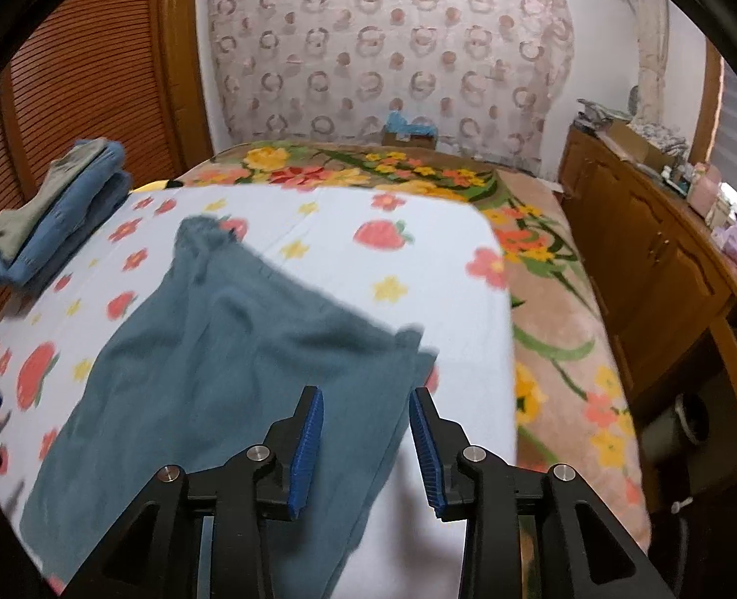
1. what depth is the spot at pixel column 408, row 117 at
Looks like 65.0 inches.
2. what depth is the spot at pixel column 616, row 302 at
Looks like 42.8 inches.
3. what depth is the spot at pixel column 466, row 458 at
Looks like 2.9 inches.
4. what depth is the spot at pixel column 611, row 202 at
Looks like 43.7 inches.
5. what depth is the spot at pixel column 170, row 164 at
Looks like 40.3 inches.
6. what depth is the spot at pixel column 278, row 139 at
Looks like 73.1 inches.
